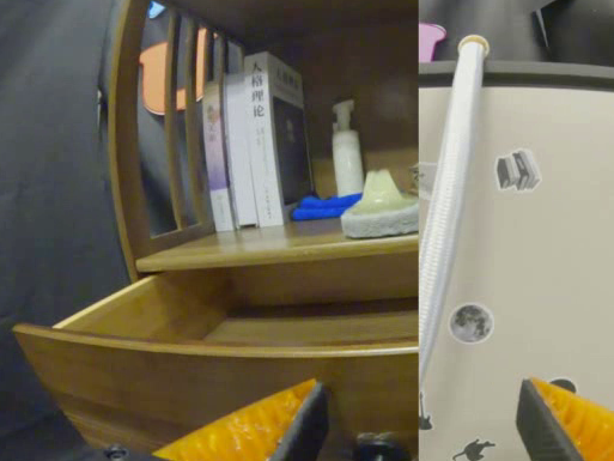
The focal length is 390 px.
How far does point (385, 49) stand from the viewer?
0.599 metres

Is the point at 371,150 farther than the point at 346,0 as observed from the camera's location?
Yes

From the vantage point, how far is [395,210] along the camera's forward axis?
30.1cm

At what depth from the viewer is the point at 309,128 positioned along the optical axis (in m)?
0.654

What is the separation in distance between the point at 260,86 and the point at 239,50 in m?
0.222

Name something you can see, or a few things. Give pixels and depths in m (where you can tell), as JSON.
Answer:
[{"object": "round moon-like disc", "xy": [470, 323]}, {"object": "white ribbed hose", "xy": [449, 194]}, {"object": "blue cloth", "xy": [322, 208], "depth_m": 0.521}, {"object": "white pump bottle", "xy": [346, 149], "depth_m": 0.592}, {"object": "drawer", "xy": [213, 371], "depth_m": 0.158}, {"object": "wooden cabinet", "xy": [267, 253], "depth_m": 0.332}]

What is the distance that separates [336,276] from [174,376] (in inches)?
13.46

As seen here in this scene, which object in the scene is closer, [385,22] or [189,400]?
[189,400]

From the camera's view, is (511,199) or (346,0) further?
(346,0)

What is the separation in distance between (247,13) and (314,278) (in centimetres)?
46.9

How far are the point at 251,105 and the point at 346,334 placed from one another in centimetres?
35.9

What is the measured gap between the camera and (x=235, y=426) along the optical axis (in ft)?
0.359

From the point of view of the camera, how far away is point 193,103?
0.501 meters

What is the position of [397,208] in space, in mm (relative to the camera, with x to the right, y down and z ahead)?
(72, -20, 302)

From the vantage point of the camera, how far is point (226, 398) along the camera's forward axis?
0.159 metres

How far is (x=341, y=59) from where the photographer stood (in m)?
0.622

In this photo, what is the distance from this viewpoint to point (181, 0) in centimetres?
42.4

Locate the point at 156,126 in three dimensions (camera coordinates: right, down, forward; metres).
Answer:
(-0.521, -0.374, 1.155)
